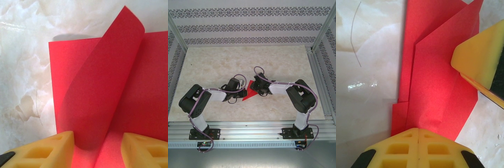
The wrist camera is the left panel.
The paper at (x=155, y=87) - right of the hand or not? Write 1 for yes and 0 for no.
1
